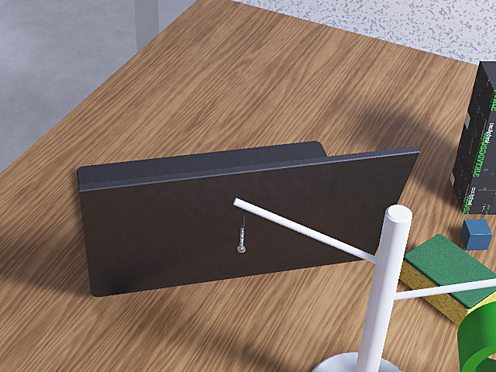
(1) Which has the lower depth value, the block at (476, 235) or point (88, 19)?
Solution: Should be the block at (476, 235).
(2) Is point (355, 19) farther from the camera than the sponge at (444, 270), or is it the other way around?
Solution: Farther: point (355, 19)
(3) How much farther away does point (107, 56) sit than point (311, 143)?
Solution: That's about 1425 mm.
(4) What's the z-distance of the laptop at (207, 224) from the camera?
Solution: About 887 mm.
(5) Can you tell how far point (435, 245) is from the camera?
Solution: The camera is 1002 mm from point (435, 245).
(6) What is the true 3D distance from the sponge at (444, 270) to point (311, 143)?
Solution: Straight line: 303 mm.
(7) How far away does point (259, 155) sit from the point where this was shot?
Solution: That's 1165 mm.
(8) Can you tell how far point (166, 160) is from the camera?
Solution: 1150 mm.
